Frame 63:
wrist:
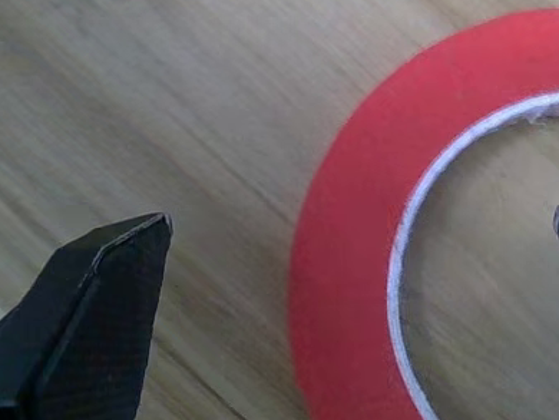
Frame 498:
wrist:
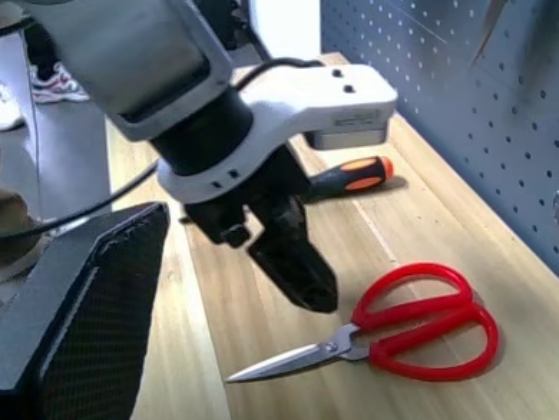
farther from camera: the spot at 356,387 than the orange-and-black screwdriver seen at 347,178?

no

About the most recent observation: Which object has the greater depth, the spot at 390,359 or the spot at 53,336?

spot at 390,359

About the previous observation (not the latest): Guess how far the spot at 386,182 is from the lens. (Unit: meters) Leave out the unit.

0.112

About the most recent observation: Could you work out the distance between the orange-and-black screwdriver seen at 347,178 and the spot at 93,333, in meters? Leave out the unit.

0.398

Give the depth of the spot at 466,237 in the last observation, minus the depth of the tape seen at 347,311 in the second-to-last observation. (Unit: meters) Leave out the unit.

0.310

